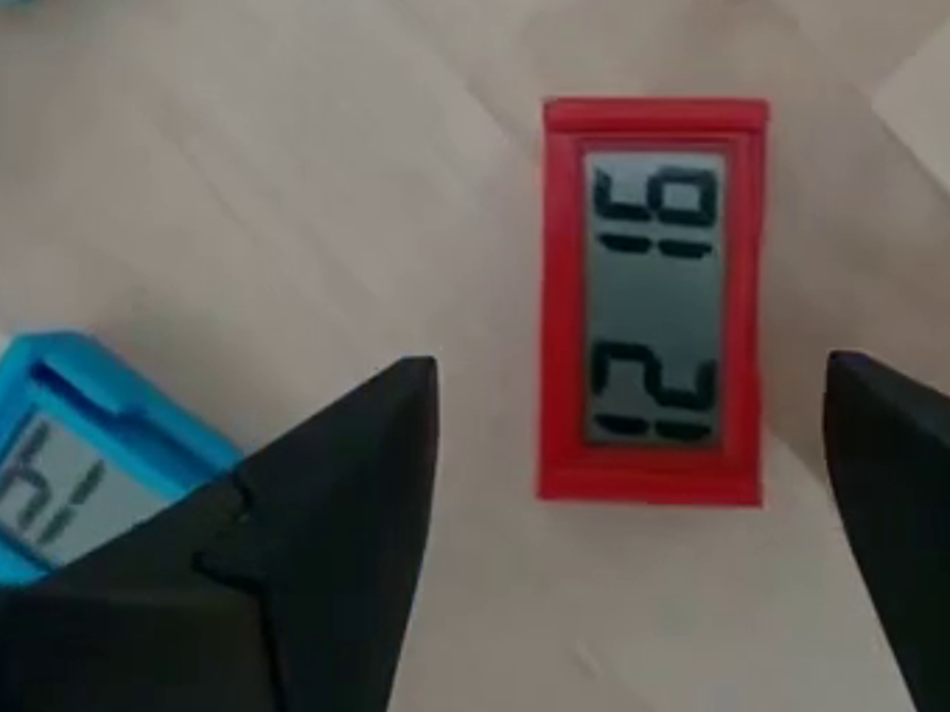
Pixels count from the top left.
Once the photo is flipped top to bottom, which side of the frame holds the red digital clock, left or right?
right

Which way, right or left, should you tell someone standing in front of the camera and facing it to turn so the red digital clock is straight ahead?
left

